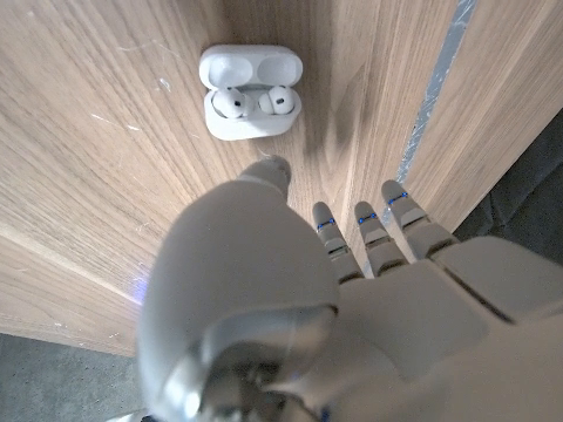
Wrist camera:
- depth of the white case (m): 0.141
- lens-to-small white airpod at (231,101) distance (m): 0.150
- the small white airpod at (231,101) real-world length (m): 0.023
